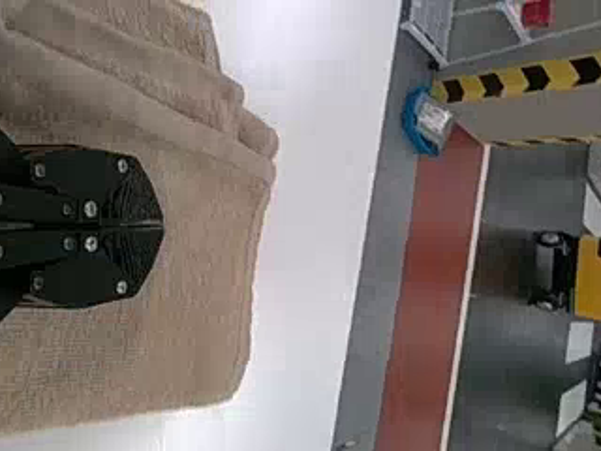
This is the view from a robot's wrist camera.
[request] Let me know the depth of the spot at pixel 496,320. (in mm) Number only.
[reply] 3167
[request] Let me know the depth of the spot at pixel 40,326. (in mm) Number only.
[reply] 191
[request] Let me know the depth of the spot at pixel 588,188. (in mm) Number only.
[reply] 5385
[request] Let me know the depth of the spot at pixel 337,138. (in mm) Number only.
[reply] 361
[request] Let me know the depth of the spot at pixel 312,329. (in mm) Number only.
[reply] 358
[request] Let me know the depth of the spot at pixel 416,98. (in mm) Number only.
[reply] 1884
